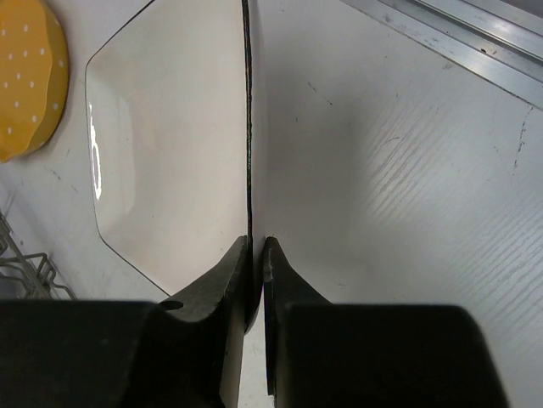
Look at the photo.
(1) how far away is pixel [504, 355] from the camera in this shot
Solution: 7.1 inches
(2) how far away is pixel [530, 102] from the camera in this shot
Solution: 6.7 inches
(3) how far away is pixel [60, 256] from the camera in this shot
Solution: 14.3 inches
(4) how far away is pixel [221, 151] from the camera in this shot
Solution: 6.7 inches
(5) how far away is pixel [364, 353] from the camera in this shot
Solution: 1.2 inches
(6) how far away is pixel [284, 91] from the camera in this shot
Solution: 9.1 inches
